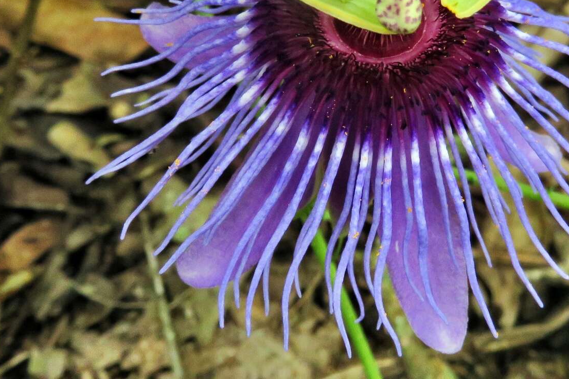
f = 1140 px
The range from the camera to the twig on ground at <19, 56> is 19.1 centimeters.
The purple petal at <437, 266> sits 15.5 centimeters from the camera.
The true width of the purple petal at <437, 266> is 1.1 centimeters.
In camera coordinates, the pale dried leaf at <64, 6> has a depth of 21.1 centimeters.
